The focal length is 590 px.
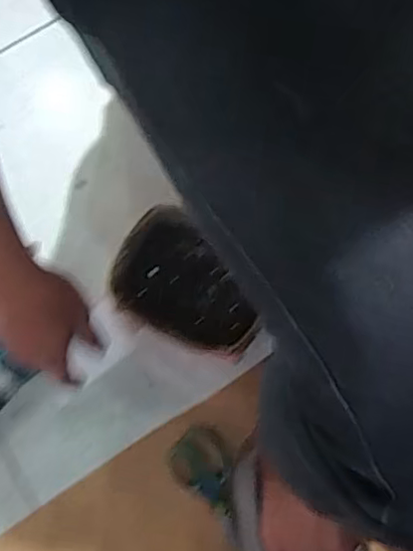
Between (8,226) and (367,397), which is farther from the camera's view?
(8,226)

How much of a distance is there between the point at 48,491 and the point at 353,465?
0.559 metres

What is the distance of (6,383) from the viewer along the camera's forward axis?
70.2cm

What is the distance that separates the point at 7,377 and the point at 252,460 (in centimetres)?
30.4

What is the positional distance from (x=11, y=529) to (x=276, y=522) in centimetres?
31.1

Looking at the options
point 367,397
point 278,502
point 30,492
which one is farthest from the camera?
point 30,492

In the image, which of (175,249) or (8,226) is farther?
(175,249)

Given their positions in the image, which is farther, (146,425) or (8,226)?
(146,425)

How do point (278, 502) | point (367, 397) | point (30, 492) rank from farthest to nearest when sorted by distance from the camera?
point (30, 492), point (278, 502), point (367, 397)

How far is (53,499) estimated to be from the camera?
0.692m

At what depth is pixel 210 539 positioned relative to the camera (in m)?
0.676

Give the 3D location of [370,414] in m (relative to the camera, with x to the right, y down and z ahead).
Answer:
(0.058, 0.050, 0.208)

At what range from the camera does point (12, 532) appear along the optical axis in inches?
26.71

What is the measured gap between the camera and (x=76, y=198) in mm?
787

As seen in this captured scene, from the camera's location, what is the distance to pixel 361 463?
0.220 metres

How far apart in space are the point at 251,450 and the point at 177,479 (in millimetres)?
103

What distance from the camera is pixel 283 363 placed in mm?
259

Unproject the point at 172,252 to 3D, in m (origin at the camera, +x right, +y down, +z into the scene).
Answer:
(-0.042, -0.028, 0.746)

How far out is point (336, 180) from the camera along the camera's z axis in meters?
0.235

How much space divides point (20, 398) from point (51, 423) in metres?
0.048

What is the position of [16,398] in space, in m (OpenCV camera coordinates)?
(-0.228, 0.149, 0.710)

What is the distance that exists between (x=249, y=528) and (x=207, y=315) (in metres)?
0.249

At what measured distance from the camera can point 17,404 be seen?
71.5 cm
